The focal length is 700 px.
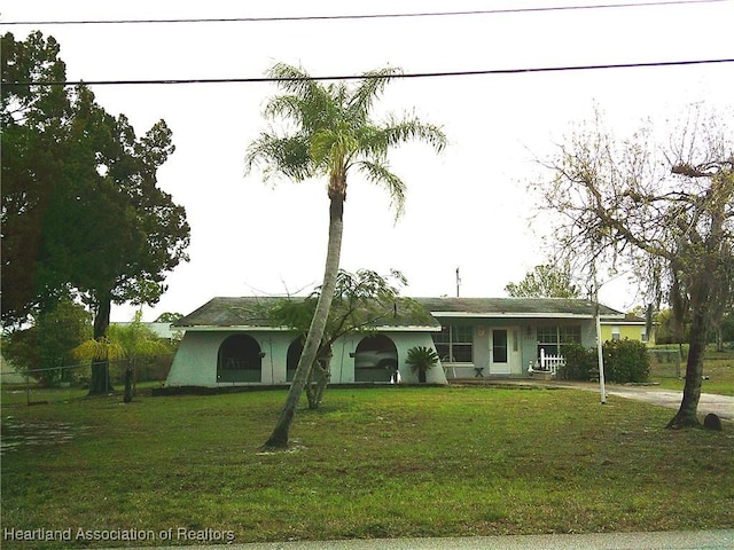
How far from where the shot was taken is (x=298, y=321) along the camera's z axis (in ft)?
56.0

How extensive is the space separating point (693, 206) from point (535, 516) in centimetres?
648

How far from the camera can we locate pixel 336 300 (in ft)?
55.2

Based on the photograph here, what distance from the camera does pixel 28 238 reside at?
12.1m

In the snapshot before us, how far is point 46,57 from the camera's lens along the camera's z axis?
14.2 m

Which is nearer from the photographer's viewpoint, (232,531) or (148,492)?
(232,531)

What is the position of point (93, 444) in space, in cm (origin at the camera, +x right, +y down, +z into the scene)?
(-495, 306, 1266)

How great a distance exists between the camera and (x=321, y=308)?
12344mm

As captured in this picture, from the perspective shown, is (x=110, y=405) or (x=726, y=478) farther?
(x=110, y=405)

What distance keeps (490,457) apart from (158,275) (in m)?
20.1

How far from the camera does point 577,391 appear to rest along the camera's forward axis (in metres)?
22.0

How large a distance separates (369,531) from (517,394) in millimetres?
14701

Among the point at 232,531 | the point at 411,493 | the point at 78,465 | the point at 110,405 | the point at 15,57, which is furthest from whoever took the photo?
the point at 110,405

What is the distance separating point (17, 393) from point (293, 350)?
1263 centimetres

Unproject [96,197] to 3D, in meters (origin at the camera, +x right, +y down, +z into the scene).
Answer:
(-5.39, -1.55, 13.97)

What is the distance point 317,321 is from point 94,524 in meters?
5.70

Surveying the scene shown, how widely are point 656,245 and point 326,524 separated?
7559 mm

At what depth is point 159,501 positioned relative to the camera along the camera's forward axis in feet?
26.9

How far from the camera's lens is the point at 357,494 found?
8562 millimetres

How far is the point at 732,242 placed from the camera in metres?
11.5

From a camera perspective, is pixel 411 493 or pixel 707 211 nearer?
pixel 411 493

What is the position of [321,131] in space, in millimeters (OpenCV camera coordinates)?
(-797, -2531, 12305)

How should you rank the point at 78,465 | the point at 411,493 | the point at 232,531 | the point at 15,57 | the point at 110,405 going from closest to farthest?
the point at 232,531
the point at 411,493
the point at 78,465
the point at 15,57
the point at 110,405
